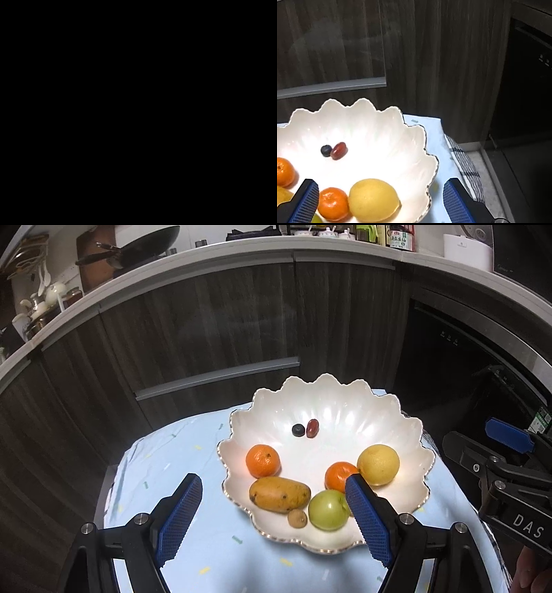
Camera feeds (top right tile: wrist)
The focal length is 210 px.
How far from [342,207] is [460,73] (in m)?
0.594

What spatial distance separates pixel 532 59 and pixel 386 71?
1.465ft

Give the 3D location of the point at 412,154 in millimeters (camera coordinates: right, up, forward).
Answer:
(-2, -60, 292)

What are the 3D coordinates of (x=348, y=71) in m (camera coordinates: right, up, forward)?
(-0.208, 0.130, 0.643)

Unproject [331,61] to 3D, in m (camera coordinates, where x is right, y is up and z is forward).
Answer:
(-0.253, 0.161, 0.612)

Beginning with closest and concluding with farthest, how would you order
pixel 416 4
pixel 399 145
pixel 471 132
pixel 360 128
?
pixel 399 145
pixel 360 128
pixel 416 4
pixel 471 132

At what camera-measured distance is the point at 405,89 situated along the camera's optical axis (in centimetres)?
71.7

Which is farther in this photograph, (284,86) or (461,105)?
(461,105)

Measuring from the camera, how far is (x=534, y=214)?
1.683 feet

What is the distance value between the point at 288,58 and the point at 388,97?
36.4 cm

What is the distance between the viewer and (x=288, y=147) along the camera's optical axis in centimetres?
31.0

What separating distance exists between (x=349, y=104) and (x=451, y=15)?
450 millimetres

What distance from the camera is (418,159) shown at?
0.280 metres

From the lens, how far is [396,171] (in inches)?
11.82

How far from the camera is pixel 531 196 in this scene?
0.541 meters

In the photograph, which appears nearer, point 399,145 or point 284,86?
point 399,145

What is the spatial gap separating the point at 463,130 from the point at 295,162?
69.7 cm

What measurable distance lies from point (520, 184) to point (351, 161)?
0.559 m

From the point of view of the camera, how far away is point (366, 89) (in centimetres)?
68.9

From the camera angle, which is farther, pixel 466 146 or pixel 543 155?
pixel 466 146

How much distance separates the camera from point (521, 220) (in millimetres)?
572

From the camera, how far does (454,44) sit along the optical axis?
64.5cm

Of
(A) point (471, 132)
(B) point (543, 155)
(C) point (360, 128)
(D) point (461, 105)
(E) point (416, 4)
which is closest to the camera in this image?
(C) point (360, 128)
